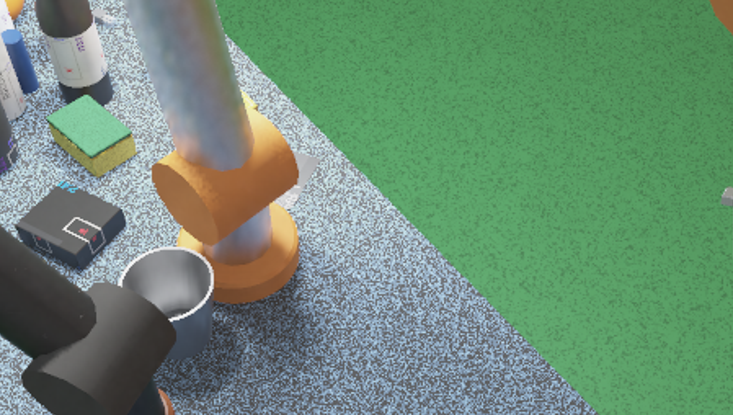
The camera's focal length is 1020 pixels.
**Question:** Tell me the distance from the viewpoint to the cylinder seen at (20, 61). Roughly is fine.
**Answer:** 1.28 m

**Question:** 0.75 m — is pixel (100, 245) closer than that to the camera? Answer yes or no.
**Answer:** No

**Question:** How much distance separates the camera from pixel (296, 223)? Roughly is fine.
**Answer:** 1.18 m

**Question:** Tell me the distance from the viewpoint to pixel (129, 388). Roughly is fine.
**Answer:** 0.57 m

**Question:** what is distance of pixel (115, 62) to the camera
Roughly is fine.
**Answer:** 1.35 m

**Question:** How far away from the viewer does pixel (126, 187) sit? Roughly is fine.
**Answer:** 1.22 m

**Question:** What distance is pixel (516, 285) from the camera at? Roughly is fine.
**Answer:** 2.17 m

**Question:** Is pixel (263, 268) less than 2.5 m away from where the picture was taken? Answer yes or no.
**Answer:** Yes

